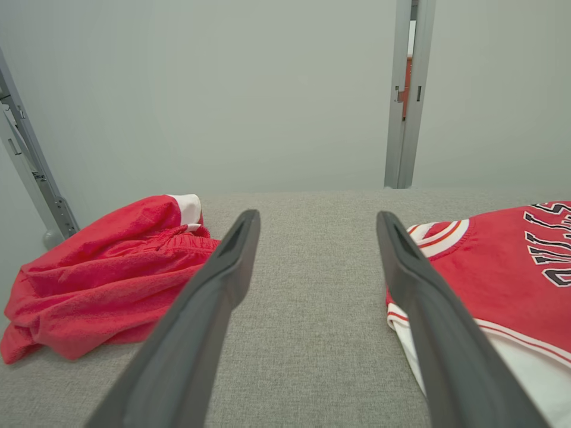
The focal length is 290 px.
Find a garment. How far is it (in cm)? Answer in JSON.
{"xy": [93, 293], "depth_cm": 22.2}
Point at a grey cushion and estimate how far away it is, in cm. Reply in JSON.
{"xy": [315, 369], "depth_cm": 21.5}
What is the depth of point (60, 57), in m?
0.675
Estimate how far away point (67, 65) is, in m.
0.683
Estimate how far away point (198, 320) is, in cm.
6.6
